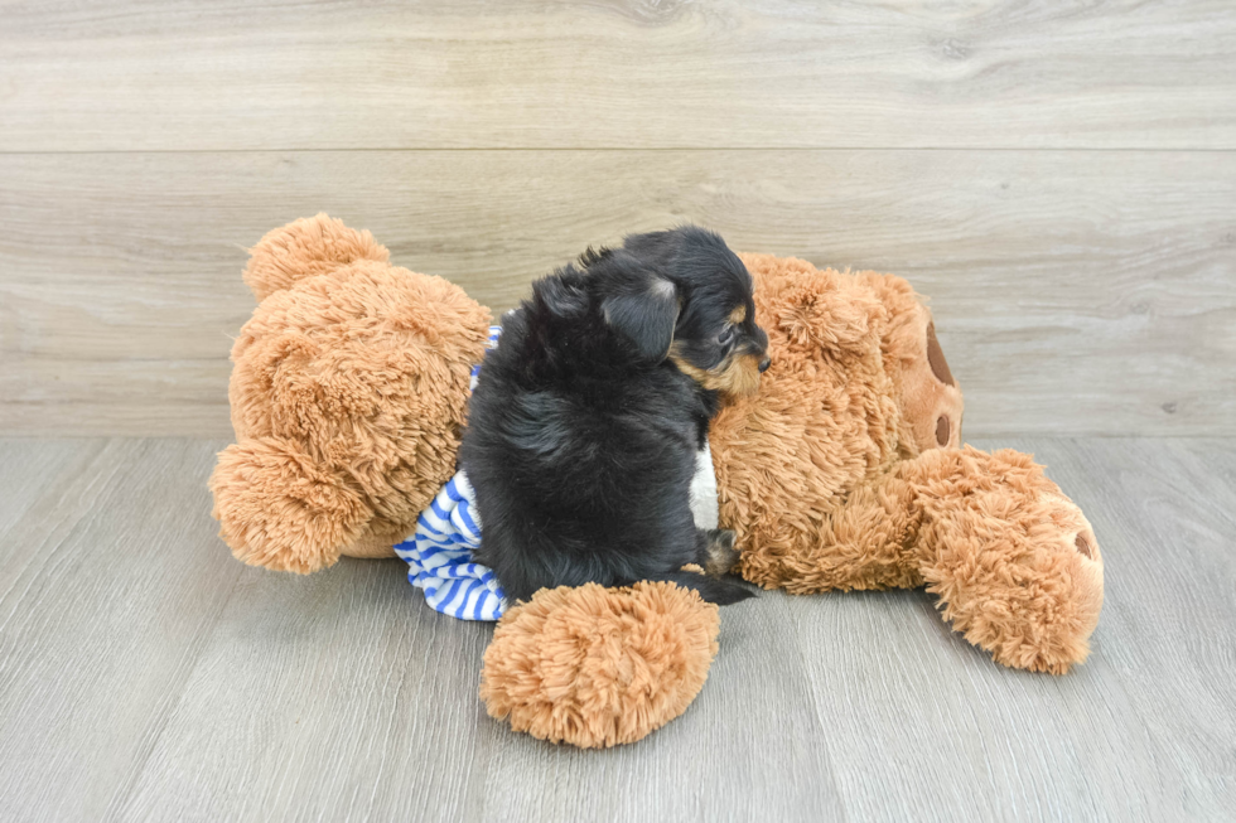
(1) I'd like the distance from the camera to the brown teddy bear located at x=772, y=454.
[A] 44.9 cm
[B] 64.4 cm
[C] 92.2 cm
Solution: B
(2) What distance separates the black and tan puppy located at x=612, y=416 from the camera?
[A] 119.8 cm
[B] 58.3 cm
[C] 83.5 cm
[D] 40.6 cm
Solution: B
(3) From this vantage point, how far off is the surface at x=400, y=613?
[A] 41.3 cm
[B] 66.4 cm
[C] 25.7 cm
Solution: B
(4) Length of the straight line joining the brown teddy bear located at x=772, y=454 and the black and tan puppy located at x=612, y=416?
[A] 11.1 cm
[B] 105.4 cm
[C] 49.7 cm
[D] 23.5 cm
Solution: A
